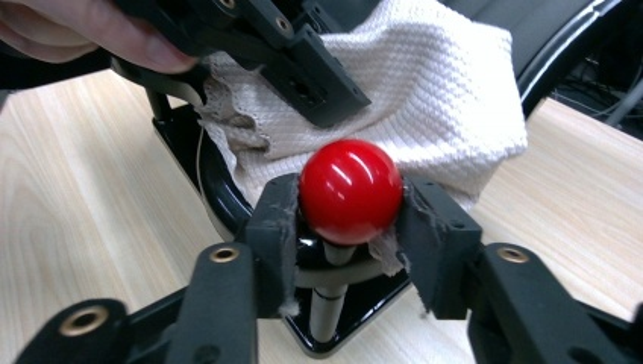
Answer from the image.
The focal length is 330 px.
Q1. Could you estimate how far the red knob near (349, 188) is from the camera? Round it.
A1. Around 8cm.

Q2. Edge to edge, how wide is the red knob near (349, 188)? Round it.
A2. The red knob near (349, 188): about 3cm.

